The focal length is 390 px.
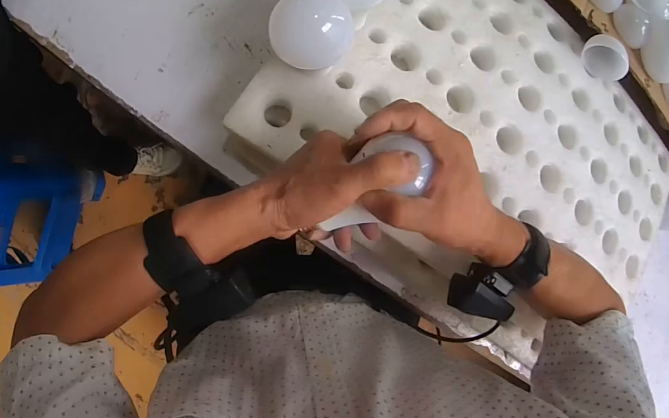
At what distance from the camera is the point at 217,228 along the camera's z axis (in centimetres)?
25.3

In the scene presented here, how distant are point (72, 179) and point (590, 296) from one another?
1043 mm

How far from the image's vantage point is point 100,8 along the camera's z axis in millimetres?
369

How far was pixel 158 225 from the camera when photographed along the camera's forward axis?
25.5cm

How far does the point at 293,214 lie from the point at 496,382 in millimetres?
212

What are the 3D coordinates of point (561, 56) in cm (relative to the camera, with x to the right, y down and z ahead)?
(28.9, -19.0, 40.2)

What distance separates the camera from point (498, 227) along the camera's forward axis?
0.909 feet

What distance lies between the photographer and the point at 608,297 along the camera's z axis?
0.984 feet

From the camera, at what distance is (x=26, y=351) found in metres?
0.188

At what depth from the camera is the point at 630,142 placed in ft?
1.392

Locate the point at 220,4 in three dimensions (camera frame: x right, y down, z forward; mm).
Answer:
(-132, -240, 397)

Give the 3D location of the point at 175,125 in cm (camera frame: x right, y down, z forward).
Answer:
(-17.1, -9.1, 38.8)

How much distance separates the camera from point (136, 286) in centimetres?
23.9

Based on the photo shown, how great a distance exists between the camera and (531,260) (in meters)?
0.283

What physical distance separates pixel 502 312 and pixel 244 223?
0.242 m
